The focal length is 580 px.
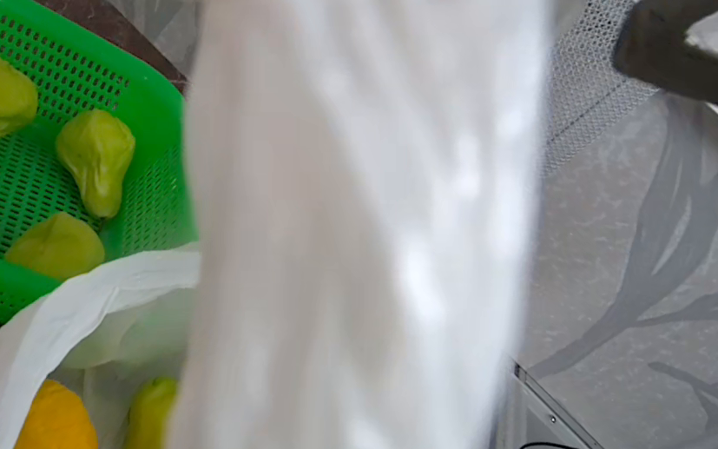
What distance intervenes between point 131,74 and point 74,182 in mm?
107

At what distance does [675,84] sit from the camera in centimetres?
16.3

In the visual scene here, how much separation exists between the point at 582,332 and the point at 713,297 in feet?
0.450

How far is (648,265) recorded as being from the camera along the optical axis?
789 millimetres

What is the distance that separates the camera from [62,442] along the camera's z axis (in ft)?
0.966

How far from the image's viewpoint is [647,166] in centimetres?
74.3

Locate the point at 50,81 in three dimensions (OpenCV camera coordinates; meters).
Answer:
(-0.276, -0.121, 0.471)

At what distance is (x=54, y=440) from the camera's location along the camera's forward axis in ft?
0.958

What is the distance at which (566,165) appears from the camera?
29.97 inches

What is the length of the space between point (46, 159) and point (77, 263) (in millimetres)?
161

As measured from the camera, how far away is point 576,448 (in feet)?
2.782

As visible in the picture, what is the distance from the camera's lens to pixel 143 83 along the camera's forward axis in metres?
0.501

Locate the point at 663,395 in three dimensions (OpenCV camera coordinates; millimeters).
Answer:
(356, 193, 854)

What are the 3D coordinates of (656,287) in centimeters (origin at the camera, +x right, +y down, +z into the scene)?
(32.9, 6.4, 79.7)

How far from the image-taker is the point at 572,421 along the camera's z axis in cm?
88.9
